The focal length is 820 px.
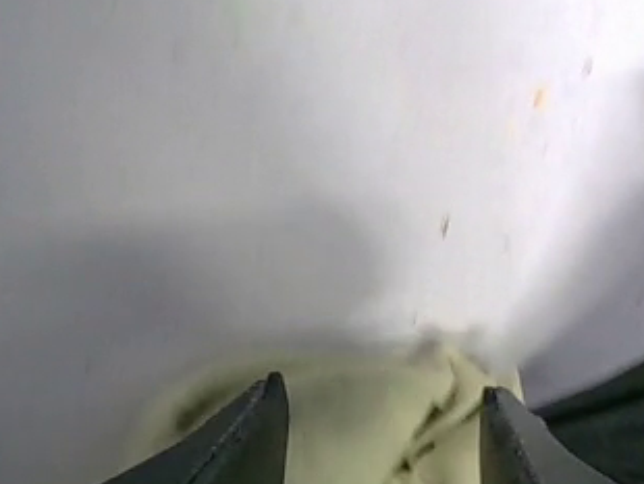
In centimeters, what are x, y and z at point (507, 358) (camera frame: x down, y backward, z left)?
(3.3, -22.3, -5.2)

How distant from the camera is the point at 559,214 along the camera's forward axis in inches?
8.81

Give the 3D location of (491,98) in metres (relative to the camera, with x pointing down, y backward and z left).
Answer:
(-0.034, -0.196, -0.041)

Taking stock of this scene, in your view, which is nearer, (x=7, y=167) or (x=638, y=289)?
(x=7, y=167)

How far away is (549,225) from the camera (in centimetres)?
22.2

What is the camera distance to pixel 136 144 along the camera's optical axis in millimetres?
144

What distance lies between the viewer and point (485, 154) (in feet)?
0.652

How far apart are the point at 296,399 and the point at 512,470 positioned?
0.265ft

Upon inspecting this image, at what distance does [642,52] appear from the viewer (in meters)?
0.232

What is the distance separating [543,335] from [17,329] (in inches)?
5.85

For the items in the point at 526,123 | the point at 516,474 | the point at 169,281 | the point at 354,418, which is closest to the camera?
the point at 516,474

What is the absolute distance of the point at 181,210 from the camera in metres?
0.152

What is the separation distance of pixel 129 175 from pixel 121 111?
0.011m

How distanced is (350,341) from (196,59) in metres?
0.071

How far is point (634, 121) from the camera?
237 millimetres

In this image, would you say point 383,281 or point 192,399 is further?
point 383,281

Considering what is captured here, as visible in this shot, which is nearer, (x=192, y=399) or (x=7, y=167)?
(x=7, y=167)

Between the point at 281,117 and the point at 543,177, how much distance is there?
0.285 ft

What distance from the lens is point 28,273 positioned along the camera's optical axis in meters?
0.137

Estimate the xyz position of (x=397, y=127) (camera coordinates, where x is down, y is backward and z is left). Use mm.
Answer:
(-25, -179, -17)

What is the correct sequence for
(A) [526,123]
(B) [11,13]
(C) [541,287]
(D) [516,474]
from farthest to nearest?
(C) [541,287]
(A) [526,123]
(B) [11,13]
(D) [516,474]

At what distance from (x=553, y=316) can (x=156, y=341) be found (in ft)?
0.414

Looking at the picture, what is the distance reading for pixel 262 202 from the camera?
16.2 cm
